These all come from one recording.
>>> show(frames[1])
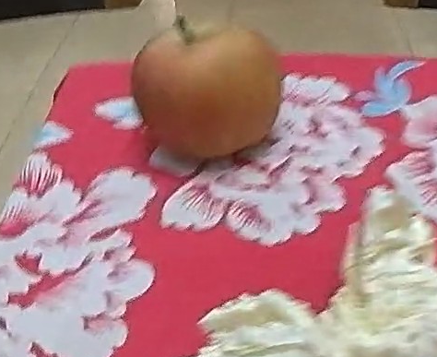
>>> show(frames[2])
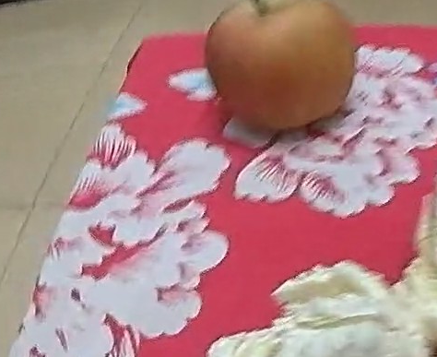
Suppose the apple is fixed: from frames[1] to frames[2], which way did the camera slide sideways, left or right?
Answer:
left
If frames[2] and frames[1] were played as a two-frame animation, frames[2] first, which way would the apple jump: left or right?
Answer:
left
